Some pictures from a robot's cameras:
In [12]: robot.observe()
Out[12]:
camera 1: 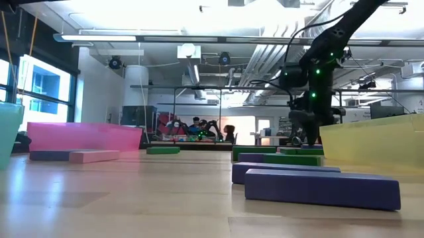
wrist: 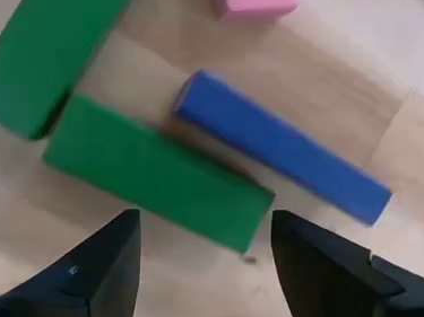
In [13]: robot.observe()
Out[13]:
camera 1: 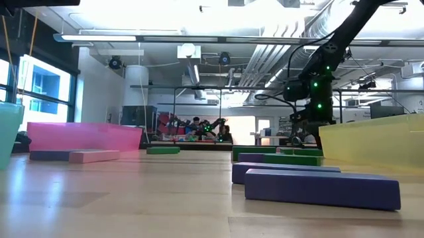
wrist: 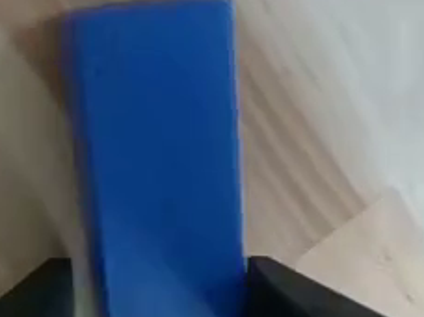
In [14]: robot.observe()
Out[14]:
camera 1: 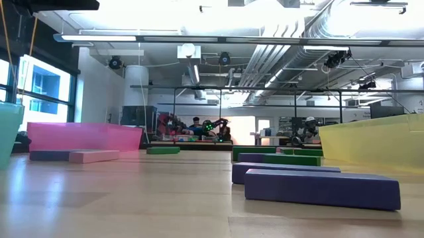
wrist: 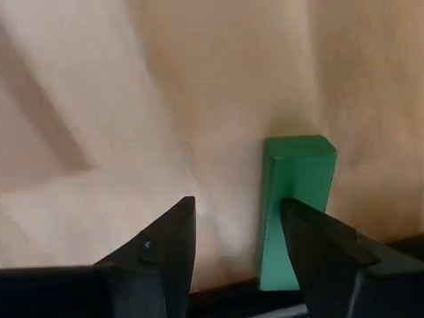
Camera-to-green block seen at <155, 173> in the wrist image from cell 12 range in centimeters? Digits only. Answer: 12.3
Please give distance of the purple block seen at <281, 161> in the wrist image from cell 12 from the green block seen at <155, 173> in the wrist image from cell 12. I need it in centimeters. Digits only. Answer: 4.3
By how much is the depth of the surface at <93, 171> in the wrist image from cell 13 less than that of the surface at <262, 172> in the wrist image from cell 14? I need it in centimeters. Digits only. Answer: 2.5
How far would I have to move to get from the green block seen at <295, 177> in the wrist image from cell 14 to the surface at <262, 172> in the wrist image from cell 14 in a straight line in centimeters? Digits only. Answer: 1.7
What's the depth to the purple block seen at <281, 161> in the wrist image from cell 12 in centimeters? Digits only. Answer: 12.7
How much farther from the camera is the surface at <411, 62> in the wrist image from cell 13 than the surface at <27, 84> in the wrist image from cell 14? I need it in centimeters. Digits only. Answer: 3.6
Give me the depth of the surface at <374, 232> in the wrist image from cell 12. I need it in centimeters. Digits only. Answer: 16.4
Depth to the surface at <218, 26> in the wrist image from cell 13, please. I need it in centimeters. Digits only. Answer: 9.1
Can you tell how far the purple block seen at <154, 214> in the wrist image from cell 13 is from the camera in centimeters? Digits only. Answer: 9.4
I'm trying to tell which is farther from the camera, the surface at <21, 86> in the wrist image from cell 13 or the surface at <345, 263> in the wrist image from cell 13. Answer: surface at <345, 263> in the wrist image from cell 13
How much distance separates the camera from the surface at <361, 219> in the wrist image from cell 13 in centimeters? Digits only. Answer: 13.6
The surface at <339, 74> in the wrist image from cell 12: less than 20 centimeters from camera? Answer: yes
